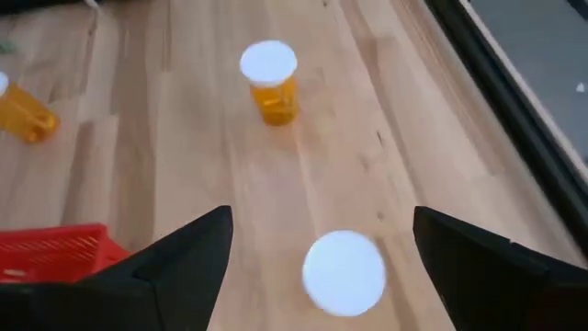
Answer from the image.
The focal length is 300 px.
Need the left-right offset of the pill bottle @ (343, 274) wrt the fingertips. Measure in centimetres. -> right 1.3 cm
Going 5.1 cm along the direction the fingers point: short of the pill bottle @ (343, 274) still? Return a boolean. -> false
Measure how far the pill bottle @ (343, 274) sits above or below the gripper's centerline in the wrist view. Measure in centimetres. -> down 5.7 cm
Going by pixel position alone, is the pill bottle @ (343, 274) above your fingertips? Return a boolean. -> false
